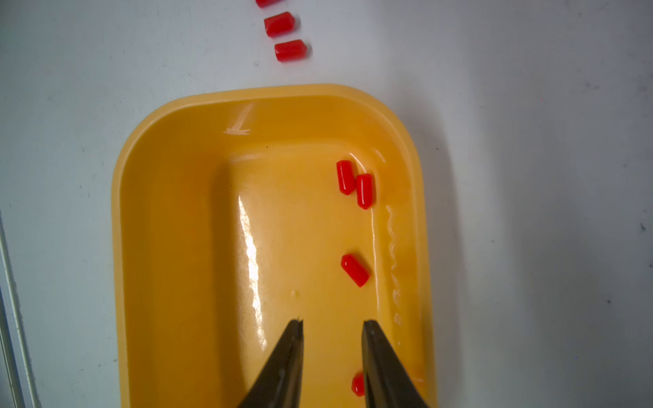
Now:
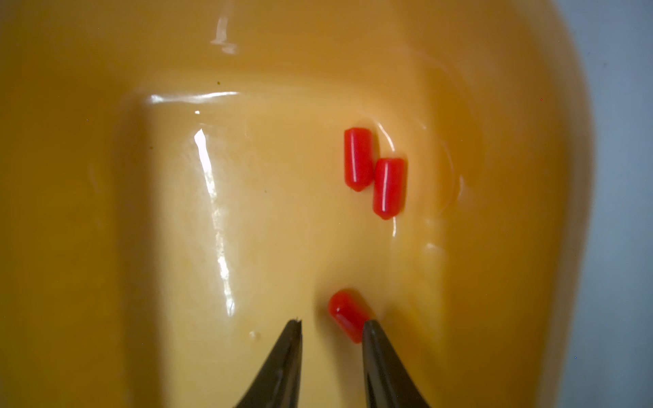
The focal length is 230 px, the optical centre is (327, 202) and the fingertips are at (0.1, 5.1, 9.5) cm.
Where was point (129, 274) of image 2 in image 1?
[220, 260]
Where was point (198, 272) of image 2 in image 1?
[259, 256]
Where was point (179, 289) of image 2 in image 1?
[248, 268]
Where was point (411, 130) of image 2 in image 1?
[372, 158]
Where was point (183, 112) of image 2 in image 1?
[249, 164]
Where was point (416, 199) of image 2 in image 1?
[380, 195]
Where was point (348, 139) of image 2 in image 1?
[339, 167]
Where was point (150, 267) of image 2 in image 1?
[231, 255]
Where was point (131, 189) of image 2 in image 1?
[221, 210]
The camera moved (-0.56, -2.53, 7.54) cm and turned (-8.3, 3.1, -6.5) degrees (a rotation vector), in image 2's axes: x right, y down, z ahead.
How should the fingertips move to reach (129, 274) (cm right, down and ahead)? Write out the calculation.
In image 1: (220, 260)
Lens distortion: small
Corrected for the turn = (220, 260) rotated by (8.3, -3.1, 6.5) degrees = (203, 214)
Disparity in x = 203 - 129 = 74 px
Pixels from centre = 203 - 327 = -124 px
Depth = (focal length * move right - pixels from centre * move ahead) / disparity = (230 * (-0.56) - (-124) * 7.54) / 74 = (-128.8 - (-934.96)) / 74 = 806.16 / 74 = 10.9 cm
Right of the camera: about -9.4 cm
Down from the camera: about 3.2 cm
From the fingertips = (right, down, depth) - fingertips = (-9.4, 3.2, 10.9) - (0.1, 5.1, 9.5) = (-9.5, -1.9, 1.4) cm
Between the fingers? no
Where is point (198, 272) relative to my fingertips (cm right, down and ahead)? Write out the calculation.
In image 1: (259, 256)
Lens distortion: small
Corrected for the turn = (259, 256) rotated by (8.3, -3.1, 6.5) degrees = (243, 214)
Disparity in y = 214 - 272 = -58 px
Pixels from centre = 214 - 202 = 12 px
Depth = (focal length * move down - pixels from centre * move ahead) / disparity = (230 * (-2.53) - 12 * 7.54) / (-58) = (-581.9 - 90.48) / (-58) = -672.38 / (-58) = 11.6 cm
Right of the camera: about -6.5 cm
Down from the camera: about 3.3 cm
From the fingertips = (right, down, depth) - fingertips = (-6.5, 3.3, 11.6) - (0.1, 5.1, 9.5) = (-6.6, -1.8, 2.1) cm
Between the fingers? no
